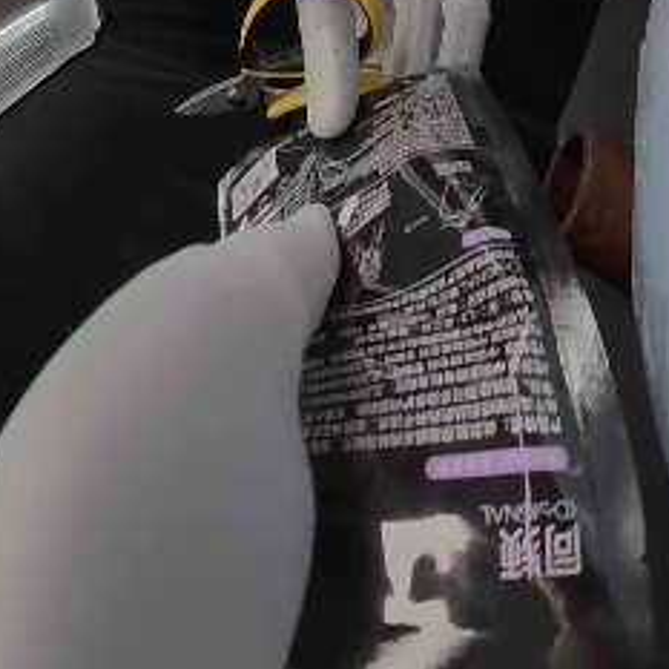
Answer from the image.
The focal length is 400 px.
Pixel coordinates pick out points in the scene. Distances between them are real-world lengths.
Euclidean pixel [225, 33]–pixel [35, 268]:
88.9 cm.
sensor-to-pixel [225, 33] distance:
112.0 cm.
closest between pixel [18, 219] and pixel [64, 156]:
Pixel [18, 219].
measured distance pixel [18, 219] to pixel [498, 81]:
130.3 cm.
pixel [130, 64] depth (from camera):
108.1 cm.
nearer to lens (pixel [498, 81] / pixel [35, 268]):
Pixel [35, 268].
